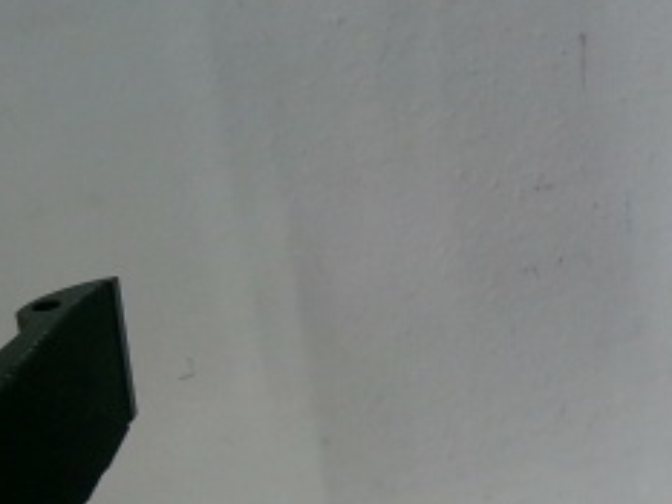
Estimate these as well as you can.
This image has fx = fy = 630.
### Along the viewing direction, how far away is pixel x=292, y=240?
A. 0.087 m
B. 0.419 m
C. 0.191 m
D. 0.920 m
C

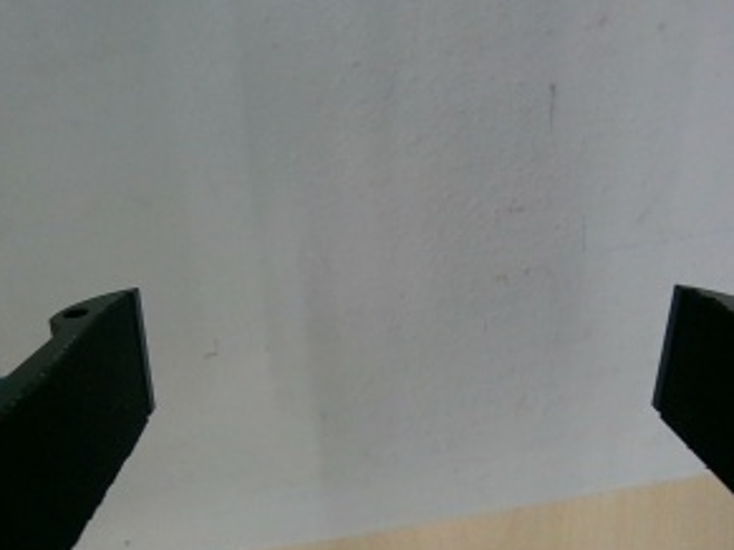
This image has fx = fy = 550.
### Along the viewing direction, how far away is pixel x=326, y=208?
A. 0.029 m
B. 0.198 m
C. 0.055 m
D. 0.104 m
B

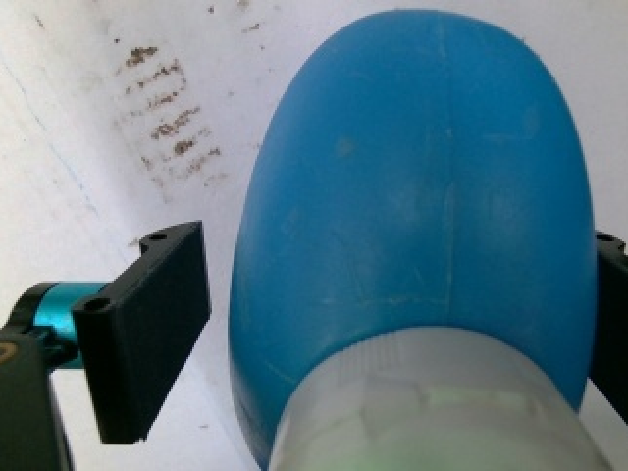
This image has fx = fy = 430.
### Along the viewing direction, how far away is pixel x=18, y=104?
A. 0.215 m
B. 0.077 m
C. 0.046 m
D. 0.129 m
A

